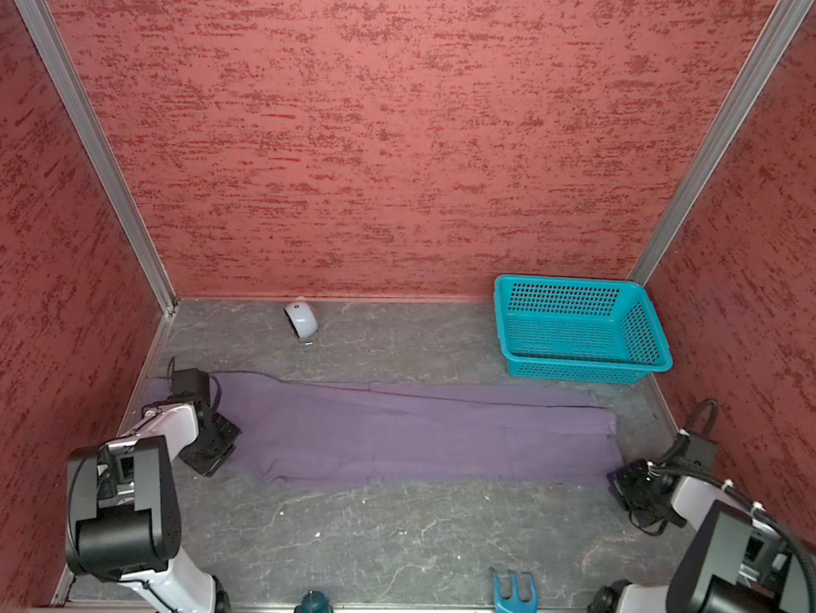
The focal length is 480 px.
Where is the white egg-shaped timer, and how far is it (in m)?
(300, 315), 1.089 m
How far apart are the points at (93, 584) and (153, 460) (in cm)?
49.4
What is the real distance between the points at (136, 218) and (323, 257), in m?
0.423
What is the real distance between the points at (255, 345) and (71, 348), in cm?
38.3
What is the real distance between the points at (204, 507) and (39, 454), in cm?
28.6
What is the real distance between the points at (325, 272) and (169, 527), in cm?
80.5
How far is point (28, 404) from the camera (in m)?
0.772
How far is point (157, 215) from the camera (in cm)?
108.2
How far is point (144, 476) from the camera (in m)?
0.486
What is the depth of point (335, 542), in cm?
85.7
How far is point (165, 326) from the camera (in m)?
1.247
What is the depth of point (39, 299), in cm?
80.0
